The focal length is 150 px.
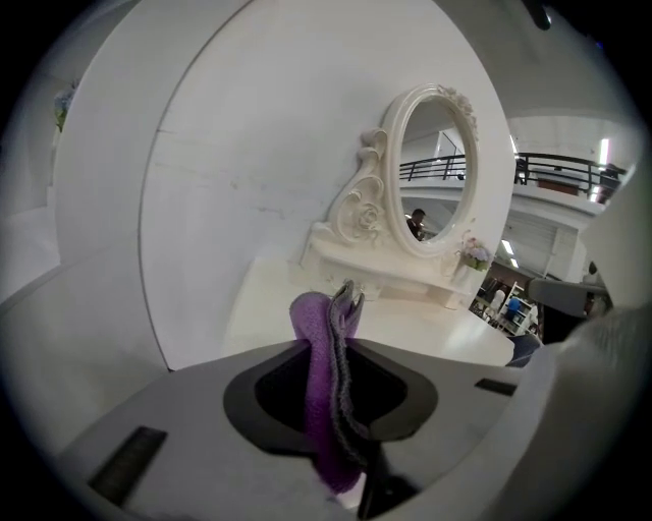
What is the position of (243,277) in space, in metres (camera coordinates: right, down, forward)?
(-0.230, 0.046, 0.397)

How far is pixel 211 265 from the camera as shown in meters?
0.36

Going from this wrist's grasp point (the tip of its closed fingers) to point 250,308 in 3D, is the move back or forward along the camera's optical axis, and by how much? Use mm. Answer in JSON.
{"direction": "forward", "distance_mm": 102}

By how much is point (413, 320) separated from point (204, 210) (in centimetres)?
58.8

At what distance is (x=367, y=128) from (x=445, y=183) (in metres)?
4.39

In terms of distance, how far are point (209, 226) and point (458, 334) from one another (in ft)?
2.41

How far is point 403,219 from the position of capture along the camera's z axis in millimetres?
422

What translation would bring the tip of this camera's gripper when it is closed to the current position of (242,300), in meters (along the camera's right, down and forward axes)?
(-0.141, 0.010, 0.113)

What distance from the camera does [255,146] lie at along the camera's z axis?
293 millimetres

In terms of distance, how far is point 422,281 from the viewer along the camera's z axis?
0.39 m

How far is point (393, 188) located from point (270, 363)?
451 mm

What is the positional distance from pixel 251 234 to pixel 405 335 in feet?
1.39

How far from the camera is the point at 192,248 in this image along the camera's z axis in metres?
0.33

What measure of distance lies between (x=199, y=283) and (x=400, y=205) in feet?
2.04

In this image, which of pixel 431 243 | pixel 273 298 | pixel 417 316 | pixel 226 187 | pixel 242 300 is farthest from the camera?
pixel 431 243

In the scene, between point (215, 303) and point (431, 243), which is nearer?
point (215, 303)

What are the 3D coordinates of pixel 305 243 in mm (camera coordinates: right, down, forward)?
(-59, -48, 417)

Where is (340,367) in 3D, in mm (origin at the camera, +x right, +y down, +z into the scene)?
(9, 67, 84)

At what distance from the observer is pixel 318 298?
4.60 inches

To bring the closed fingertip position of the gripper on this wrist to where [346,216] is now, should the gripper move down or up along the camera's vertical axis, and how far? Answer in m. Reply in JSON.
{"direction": "up", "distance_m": 0.168}

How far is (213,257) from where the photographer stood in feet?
1.17

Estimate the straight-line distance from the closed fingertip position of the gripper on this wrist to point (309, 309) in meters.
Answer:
0.03

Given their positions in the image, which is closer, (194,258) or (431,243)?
(194,258)

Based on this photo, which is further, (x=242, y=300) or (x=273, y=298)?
(x=273, y=298)

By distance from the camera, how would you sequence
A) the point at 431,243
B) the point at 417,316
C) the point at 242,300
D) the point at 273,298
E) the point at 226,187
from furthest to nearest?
1. the point at 431,243
2. the point at 417,316
3. the point at 226,187
4. the point at 273,298
5. the point at 242,300

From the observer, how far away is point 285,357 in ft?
0.25

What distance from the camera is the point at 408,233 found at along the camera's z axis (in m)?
0.44
